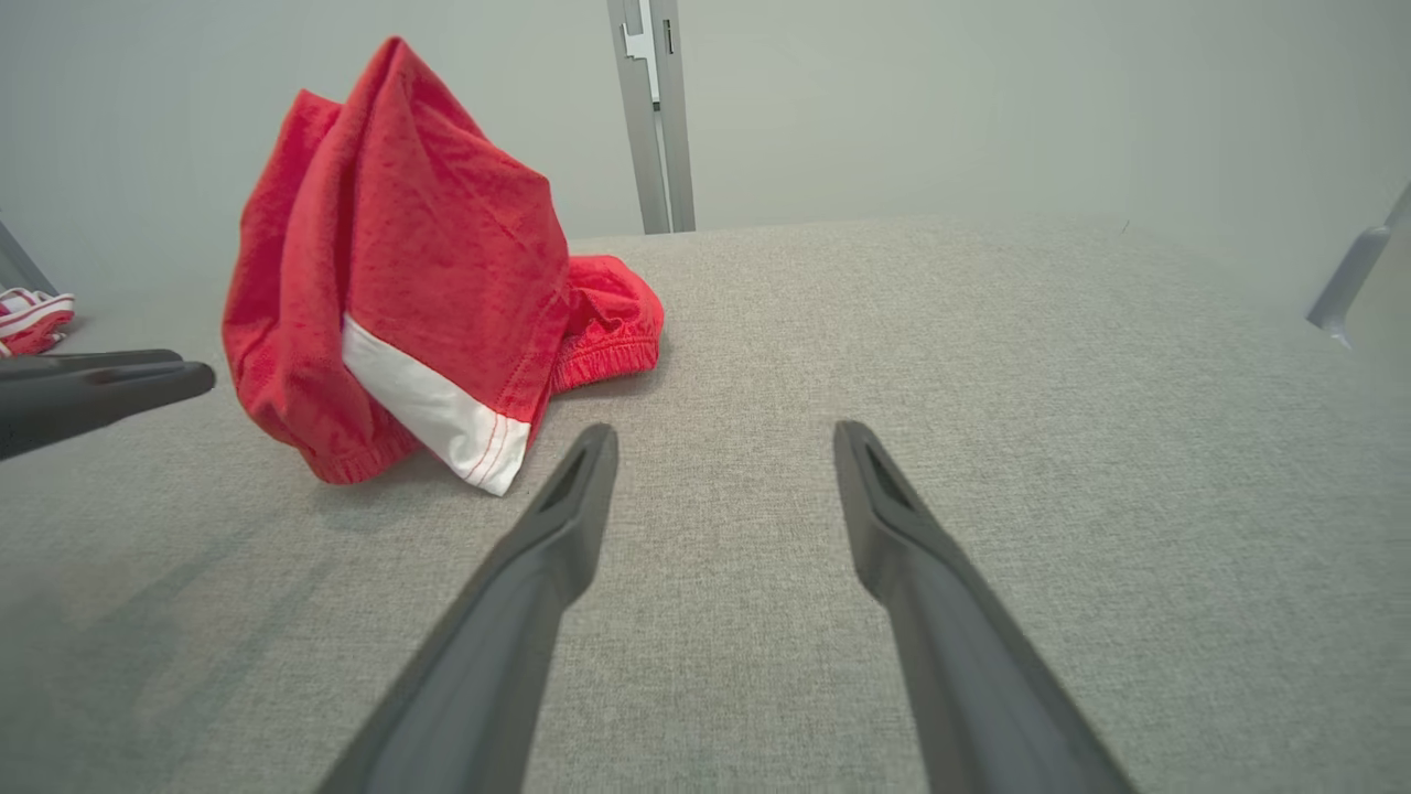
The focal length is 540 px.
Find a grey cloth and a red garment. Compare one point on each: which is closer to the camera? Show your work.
Grey cloth: pixel (1149, 442), depth ≈ 24.1 cm
Red garment: pixel (419, 312), depth ≈ 21.0 cm
Depths: 21.0 < 24.1
Closer: red garment
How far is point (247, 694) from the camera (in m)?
0.187
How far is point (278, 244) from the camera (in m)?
0.197
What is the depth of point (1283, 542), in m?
0.202
